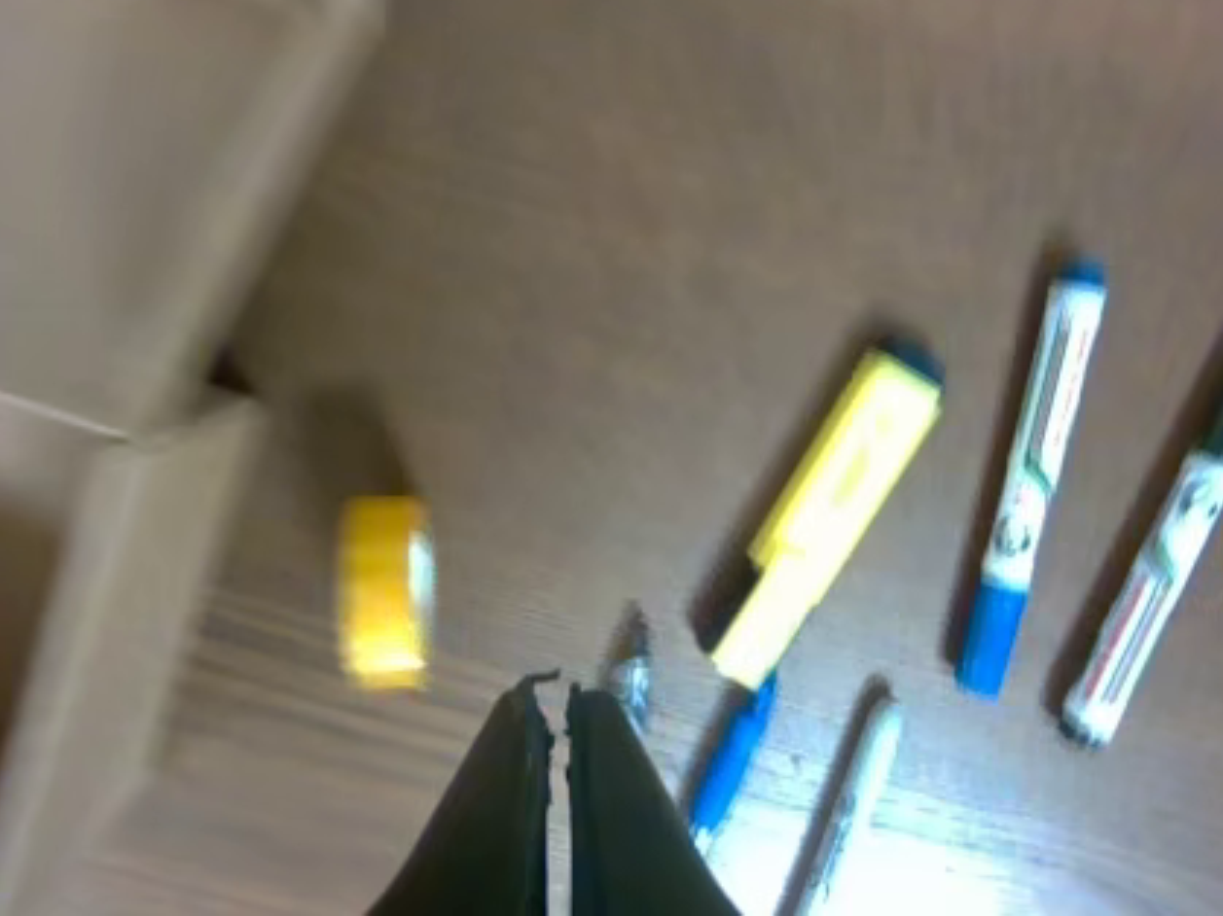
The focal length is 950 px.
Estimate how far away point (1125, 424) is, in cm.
30.9
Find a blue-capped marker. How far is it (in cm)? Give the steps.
Pixel: (1075, 301)
Edge pixels: (980, 692), (1085, 261)
Apparent span = √((1085 - 980)² + (692 - 261)²) = 444 px
Actual span ≈ 14.2 cm
Distance from the camera = focal length × actual span / apparent span = 950 × 14.2 / 444 = 30.4 cm
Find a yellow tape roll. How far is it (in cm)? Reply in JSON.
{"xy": [386, 567], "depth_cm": 28.3}
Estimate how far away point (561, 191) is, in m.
0.295
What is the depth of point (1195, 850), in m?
0.327
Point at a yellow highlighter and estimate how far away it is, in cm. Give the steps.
Pixel: (880, 421)
Edge pixels: (725, 675), (921, 350)
Apparent span = √((921 - 725)² + (675 - 350)²) = 380 px
Actual span ≈ 12.1 cm
Distance from the camera = focal length × actual span / apparent span = 950 × 12.1 / 380 = 30.2 cm
